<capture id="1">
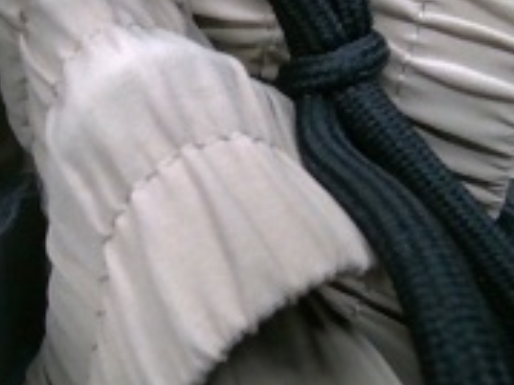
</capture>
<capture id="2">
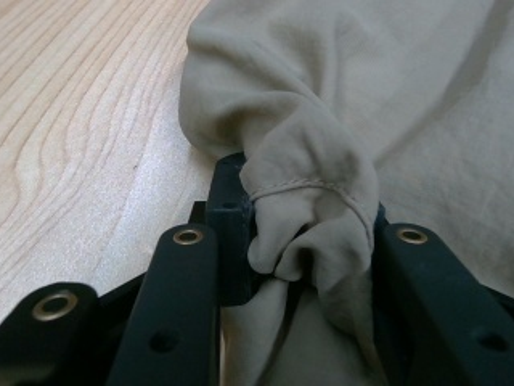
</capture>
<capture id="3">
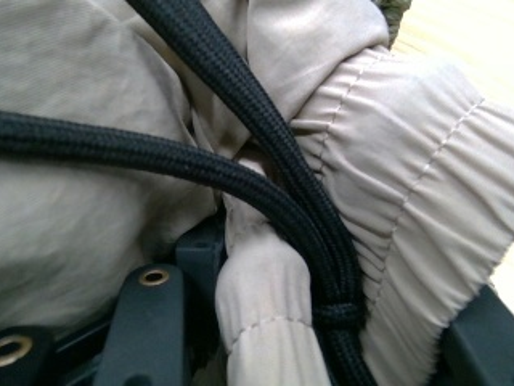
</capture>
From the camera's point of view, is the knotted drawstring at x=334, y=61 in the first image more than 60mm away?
yes
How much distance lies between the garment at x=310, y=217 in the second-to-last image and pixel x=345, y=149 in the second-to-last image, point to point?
20mm
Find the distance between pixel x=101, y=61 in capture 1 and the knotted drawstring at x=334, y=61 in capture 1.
28mm
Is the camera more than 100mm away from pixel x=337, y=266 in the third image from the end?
no
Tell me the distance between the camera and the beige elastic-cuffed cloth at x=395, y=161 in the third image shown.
65mm
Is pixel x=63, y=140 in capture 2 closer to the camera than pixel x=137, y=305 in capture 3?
no
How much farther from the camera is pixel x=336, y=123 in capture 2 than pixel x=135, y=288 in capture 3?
26mm
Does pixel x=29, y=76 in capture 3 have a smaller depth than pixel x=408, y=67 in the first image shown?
yes
